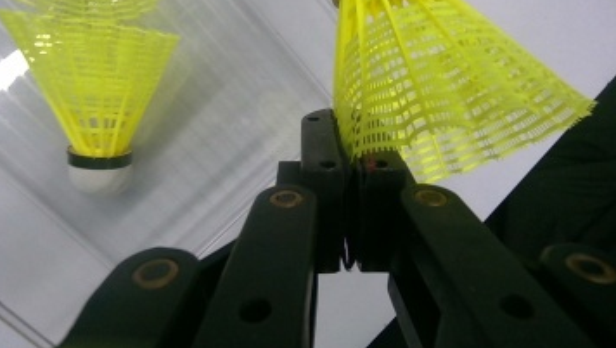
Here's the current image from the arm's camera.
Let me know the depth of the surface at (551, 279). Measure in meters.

0.060

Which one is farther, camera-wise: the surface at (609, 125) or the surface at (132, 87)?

surface at (609, 125)

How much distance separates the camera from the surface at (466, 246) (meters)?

0.065

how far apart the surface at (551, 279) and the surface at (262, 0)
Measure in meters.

0.196

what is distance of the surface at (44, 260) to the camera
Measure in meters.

0.195

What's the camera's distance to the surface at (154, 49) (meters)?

0.153

